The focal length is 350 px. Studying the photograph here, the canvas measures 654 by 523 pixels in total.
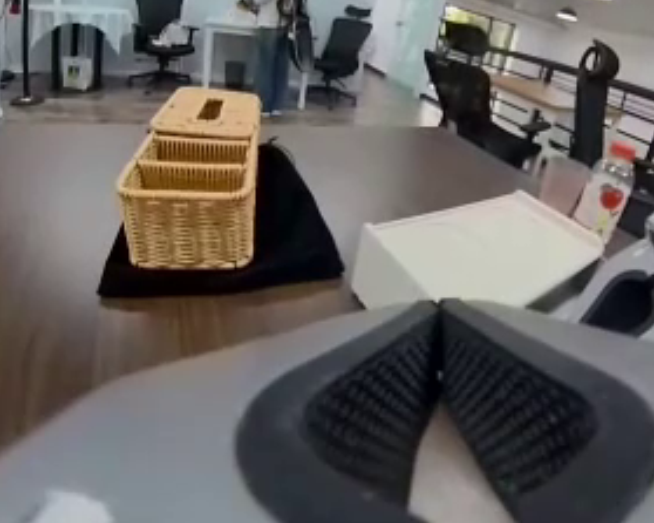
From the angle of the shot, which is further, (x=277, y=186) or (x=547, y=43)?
(x=547, y=43)

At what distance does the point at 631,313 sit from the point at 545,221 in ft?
0.626

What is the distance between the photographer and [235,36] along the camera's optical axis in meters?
3.268

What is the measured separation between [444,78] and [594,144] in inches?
32.13

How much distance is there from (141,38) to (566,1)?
5559 mm

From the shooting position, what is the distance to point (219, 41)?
327.9cm

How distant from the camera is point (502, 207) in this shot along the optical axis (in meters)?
0.396

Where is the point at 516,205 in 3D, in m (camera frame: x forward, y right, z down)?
(0.406, 0.240, -0.061)

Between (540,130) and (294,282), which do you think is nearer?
(294,282)

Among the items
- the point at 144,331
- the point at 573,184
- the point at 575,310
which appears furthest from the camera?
the point at 573,184

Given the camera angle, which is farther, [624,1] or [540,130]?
[624,1]

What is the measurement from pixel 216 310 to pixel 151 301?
0.207ft

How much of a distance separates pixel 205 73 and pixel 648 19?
541.3 cm

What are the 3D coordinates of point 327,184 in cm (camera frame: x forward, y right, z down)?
(55.5, -0.2, -11.9)

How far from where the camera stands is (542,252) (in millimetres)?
331

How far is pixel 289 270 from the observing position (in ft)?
1.275

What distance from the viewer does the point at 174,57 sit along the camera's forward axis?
314.4cm

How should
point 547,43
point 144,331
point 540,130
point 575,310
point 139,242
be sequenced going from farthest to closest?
point 547,43
point 540,130
point 139,242
point 144,331
point 575,310

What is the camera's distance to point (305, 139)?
69.1 centimetres

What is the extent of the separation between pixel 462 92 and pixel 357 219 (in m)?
1.370

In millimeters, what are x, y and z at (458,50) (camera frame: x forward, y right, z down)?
(1370, 597, -980)

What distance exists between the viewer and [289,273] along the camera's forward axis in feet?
1.274

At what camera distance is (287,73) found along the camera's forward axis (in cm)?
284.2
